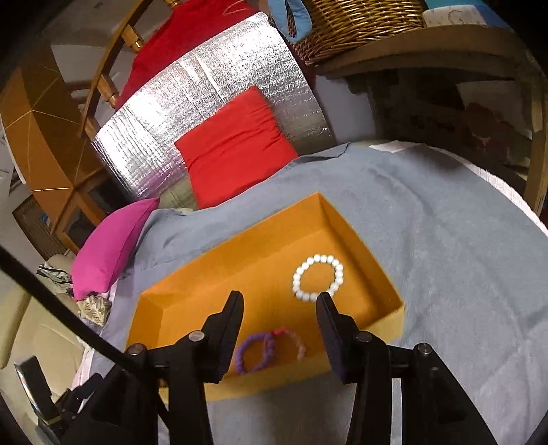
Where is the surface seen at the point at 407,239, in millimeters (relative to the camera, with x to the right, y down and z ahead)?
(160, -2, 225)

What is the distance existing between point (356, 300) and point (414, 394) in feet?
0.548

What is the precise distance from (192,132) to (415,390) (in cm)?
92.8

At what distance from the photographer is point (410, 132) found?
64.5cm

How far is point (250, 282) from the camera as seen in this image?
1.004ft

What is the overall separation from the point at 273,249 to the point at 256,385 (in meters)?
0.202

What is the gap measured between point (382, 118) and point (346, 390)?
3.244ft

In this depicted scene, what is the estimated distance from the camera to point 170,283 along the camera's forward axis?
0.328 meters

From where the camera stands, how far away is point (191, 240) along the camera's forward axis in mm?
513

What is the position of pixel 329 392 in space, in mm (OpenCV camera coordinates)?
(48, 139, 154)

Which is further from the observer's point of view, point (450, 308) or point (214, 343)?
point (450, 308)

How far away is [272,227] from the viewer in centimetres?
29.9

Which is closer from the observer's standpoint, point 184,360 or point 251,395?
point 184,360

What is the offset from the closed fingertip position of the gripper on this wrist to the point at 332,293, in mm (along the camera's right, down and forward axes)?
(60, 22, 96)

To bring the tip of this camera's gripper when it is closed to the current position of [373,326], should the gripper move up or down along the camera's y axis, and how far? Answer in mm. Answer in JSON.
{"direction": "down", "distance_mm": 22}

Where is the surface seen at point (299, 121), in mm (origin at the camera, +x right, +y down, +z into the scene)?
(89, -498, 772)

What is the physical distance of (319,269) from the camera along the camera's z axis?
261mm

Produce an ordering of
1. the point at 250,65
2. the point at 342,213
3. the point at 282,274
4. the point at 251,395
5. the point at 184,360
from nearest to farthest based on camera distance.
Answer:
the point at 184,360 → the point at 251,395 → the point at 282,274 → the point at 342,213 → the point at 250,65

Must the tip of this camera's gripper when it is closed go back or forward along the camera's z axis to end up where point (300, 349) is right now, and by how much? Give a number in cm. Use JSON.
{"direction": "forward", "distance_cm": 6.2}

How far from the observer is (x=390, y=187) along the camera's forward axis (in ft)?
0.966

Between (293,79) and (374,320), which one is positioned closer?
(374,320)

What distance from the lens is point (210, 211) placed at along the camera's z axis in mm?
612

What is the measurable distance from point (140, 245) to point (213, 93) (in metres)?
0.639

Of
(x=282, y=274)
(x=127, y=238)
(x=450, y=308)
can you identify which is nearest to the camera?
(x=450, y=308)

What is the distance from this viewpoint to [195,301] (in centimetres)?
34.0

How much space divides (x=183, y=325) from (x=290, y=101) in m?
0.839

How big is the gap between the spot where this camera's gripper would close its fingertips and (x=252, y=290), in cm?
17.2
